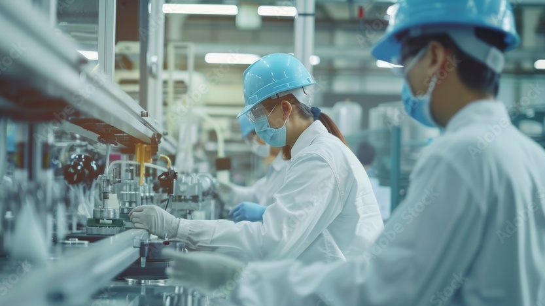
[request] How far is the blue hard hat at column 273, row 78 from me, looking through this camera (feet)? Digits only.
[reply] 7.6
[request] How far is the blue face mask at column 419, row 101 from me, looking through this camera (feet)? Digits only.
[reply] 5.2
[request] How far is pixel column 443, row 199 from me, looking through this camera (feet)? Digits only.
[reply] 4.4
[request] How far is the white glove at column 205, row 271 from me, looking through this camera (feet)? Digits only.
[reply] 5.2
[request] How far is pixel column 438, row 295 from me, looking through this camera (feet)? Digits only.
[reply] 4.6
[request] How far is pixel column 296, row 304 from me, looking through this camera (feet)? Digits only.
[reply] 4.7
